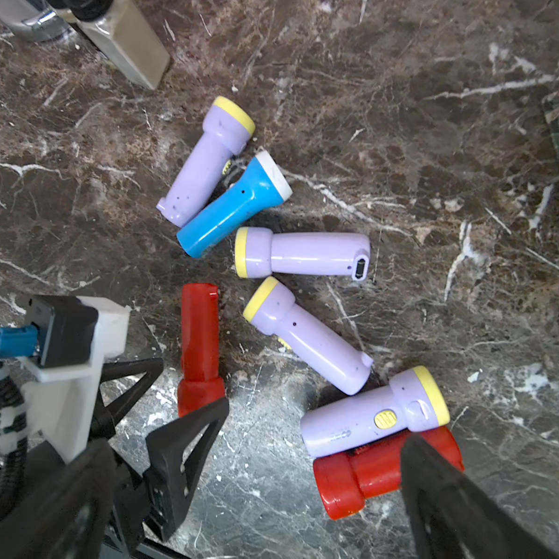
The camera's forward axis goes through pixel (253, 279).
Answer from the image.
I'm trying to figure out where the blue flashlight is compared to the tips of the gripper fingers. Can you give me x, y, z in inches? The axes follow the camera: x right, y down, z forward.
0.2, -4.9, 7.3
